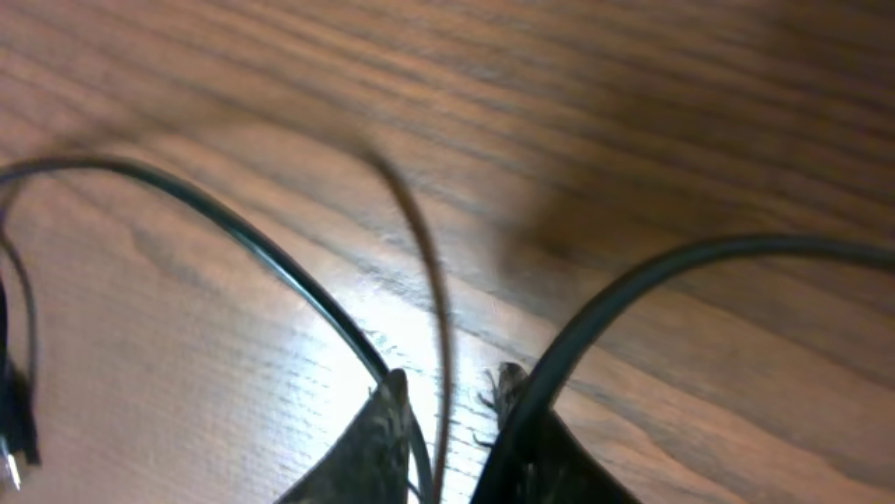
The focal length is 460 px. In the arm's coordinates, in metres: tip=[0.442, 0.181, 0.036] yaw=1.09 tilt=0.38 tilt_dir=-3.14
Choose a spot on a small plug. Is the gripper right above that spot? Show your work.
Small plug: pixel (23, 447)
Spot straight below the gripper: (470, 352)
Offset right in the picture ≈ -0.183 m
Offset up in the picture ≈ -0.054 m
Picture right, in the arm's axes = (cos(yaw), sin(yaw)) = (cos(1.09), sin(1.09)) = (0.462, 0.887)
Picture up, in the arm's axes = (-sin(yaw), cos(yaw)) = (-0.887, 0.462)
Move = offset right × picture right + offset up × picture up = -0.183 × (0.462, 0.887) + (-0.054) × (-0.887, 0.462) = (-0.037, -0.187) m
New position = tip + move = (0.442, 0.181) + (-0.037, -0.187) = (0.405, -0.006) m
Distance to move = √((-0.037)² + (-0.187)²) = 0.191 m
Lined up (within 0.02 m)? 0.191 ≥ 0.02, so no
